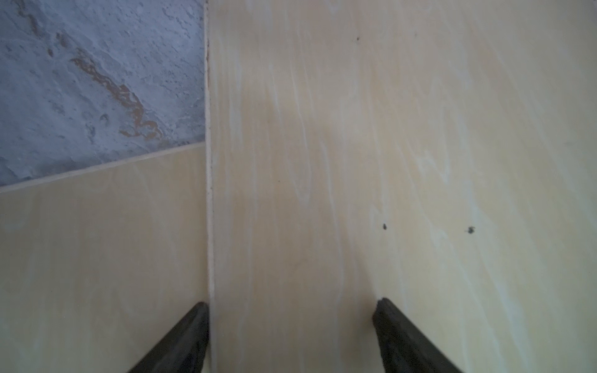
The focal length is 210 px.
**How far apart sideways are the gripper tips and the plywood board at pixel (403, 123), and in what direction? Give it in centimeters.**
Right by 5.8 cm

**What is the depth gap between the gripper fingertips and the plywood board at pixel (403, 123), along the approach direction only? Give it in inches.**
About 2.0 in

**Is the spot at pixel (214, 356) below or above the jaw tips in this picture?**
Below

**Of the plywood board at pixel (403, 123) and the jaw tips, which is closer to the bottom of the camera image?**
The jaw tips

